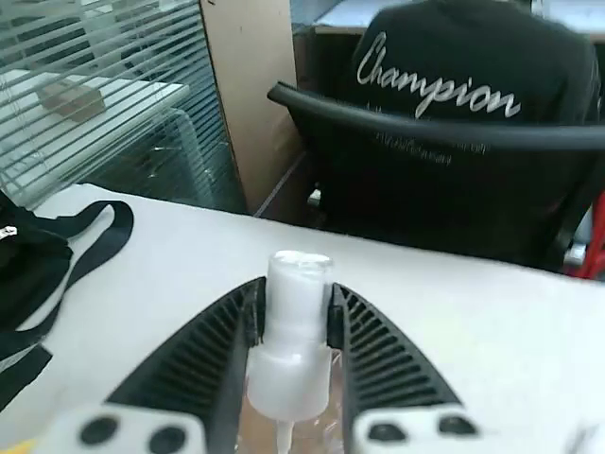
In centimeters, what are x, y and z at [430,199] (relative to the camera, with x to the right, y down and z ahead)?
(20.5, -4.8, 72.7)

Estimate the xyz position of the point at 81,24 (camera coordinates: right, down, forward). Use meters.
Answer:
(-0.491, -0.436, 0.915)

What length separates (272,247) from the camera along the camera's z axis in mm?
660

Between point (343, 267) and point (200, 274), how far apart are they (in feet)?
0.691

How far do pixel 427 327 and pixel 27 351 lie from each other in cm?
50.3

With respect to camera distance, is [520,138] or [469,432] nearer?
[469,432]

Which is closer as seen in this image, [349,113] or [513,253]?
[349,113]

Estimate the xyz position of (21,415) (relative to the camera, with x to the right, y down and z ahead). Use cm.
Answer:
(-32.8, 21.4, 48.0)

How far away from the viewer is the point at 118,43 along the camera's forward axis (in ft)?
3.319

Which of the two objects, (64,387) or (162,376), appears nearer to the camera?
(162,376)

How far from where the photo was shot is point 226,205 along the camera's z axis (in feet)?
5.111

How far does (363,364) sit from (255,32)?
5.032 feet

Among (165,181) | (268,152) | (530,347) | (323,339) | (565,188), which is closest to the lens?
(323,339)

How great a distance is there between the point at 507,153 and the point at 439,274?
7.59 inches

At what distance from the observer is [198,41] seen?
1.248 metres

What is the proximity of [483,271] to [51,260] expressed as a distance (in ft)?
2.067

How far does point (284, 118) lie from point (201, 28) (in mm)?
565

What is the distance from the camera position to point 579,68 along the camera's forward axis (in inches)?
27.70

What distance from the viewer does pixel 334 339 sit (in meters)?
0.134

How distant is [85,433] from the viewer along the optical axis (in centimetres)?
7.0

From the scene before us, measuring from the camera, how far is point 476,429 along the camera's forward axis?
0.075m

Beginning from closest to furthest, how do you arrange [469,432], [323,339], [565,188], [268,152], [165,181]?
[469,432] → [323,339] → [565,188] → [165,181] → [268,152]

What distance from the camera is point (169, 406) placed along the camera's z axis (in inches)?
3.24
